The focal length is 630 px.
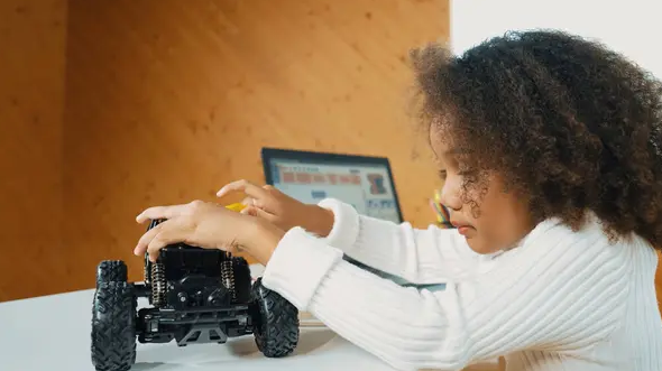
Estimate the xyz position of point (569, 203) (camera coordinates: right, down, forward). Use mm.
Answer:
(262, 20, 693)

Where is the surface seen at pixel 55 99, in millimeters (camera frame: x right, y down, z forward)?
(-1374, -431, 3161)

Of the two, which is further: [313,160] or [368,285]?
[313,160]

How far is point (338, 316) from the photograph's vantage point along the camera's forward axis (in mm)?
626

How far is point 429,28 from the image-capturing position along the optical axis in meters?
2.65

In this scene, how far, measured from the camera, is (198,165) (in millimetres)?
3057

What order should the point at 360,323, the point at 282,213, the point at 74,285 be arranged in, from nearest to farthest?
the point at 360,323, the point at 282,213, the point at 74,285

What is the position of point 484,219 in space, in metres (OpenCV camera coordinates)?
(0.18, 0.04, 0.74)

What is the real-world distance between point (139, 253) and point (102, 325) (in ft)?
0.37

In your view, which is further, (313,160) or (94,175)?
(94,175)

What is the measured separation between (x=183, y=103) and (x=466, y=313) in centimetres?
266

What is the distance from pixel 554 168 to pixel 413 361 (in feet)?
0.83

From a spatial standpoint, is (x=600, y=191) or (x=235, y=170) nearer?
(x=600, y=191)

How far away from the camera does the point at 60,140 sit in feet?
10.4

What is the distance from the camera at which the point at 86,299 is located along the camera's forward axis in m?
0.98

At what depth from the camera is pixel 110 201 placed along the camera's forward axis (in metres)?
3.19

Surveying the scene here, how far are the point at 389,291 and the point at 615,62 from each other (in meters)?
0.39

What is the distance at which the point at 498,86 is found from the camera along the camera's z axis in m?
0.71

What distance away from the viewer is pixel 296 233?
65 cm

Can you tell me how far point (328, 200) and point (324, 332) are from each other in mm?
287

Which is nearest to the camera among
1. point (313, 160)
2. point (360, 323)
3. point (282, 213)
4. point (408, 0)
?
point (360, 323)

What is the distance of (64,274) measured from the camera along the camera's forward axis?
315cm

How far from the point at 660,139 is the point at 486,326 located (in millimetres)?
331
